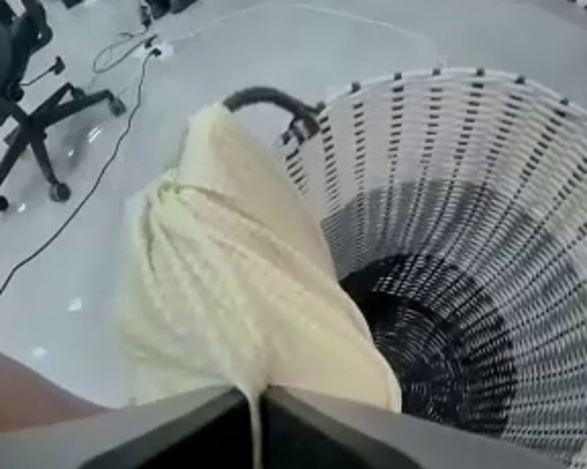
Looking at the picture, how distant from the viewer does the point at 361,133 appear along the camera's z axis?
0.286 meters

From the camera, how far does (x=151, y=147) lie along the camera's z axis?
2.806 ft

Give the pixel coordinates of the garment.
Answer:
[225,266]

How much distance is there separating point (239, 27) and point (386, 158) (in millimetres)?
1184

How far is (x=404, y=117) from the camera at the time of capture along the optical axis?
0.279 m

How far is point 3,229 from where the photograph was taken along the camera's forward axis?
2.682ft

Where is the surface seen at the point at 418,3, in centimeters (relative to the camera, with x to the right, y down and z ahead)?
(52.4, -92.9, 105.3)

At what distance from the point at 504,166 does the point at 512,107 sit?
73 mm

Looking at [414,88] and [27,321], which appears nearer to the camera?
[414,88]

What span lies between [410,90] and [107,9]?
267.2 centimetres

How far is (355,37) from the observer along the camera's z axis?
0.973 m

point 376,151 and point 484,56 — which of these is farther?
point 484,56

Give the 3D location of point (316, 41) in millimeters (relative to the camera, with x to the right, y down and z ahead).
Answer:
(93, -678, 993)

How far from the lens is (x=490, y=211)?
350mm

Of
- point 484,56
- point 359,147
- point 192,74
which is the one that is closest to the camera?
point 359,147

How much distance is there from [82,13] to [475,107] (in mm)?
3118

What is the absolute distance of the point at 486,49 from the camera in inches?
33.98

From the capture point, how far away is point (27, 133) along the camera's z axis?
2.615 ft
